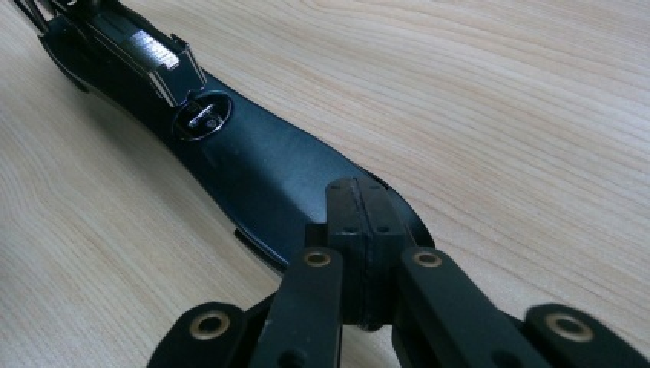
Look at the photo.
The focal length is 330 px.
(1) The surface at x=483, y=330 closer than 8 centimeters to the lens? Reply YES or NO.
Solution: YES.
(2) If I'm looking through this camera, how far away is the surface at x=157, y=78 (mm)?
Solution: 117 millimeters.
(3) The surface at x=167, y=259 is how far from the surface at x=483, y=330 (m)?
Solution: 0.120 meters.
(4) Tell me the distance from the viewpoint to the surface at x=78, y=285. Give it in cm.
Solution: 12.8 centimeters.
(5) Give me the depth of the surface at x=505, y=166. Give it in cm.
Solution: 13.6 centimeters.
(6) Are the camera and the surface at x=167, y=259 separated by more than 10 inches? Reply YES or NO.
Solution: NO.
